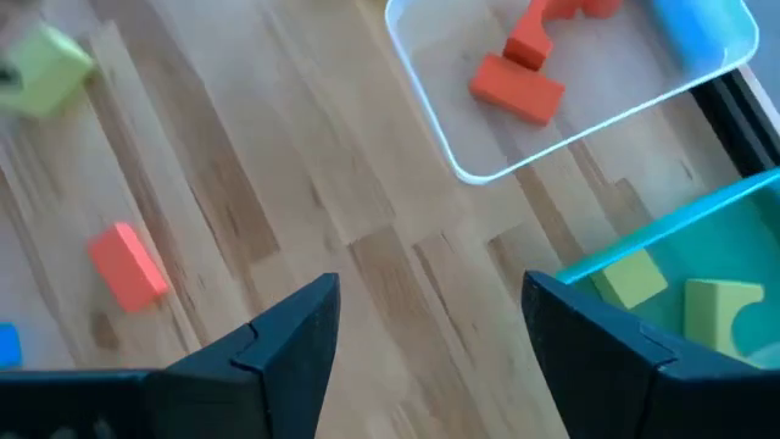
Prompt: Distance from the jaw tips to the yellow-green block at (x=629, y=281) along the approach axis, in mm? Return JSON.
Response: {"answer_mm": 125}

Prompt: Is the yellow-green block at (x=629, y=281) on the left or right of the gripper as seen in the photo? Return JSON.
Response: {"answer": "right"}

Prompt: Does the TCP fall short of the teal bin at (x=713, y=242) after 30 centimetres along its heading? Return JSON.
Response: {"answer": false}

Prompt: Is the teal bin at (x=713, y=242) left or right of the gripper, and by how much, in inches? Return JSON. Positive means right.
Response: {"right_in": 8.5}

